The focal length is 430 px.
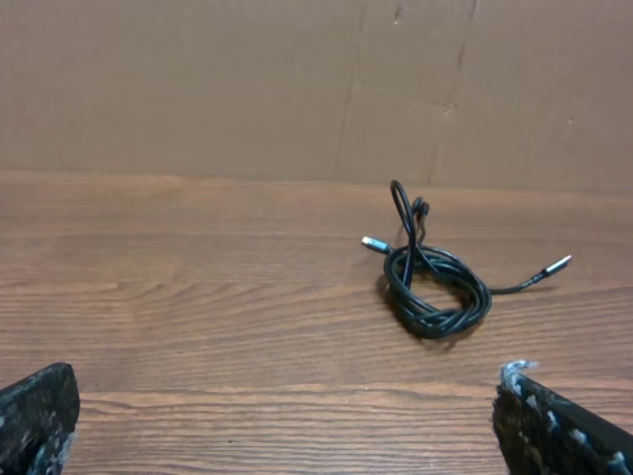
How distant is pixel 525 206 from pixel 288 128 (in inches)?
13.99

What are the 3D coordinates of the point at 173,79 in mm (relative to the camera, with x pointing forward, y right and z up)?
(533, -182, 200)

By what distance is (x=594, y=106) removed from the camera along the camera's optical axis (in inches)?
25.62

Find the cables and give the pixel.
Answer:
[437, 286]

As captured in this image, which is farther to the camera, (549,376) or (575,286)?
(575,286)

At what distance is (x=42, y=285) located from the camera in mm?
360

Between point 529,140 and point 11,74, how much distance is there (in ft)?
2.330

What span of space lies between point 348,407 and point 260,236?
0.231 m

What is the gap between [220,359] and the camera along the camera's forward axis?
12.40 inches

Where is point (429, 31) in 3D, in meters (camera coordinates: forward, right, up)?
(0.560, 0.145, 0.266)

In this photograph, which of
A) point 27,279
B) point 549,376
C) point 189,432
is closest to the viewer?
point 189,432

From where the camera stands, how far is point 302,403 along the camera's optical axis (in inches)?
11.49

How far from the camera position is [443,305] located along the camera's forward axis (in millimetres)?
405

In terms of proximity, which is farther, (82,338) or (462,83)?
(462,83)

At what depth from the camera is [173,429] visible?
0.262 metres

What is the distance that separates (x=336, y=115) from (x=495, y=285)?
0.303 m

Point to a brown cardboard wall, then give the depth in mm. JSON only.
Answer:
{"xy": [133, 79], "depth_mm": 523}

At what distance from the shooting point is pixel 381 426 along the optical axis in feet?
0.931

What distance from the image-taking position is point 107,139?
55.1 cm
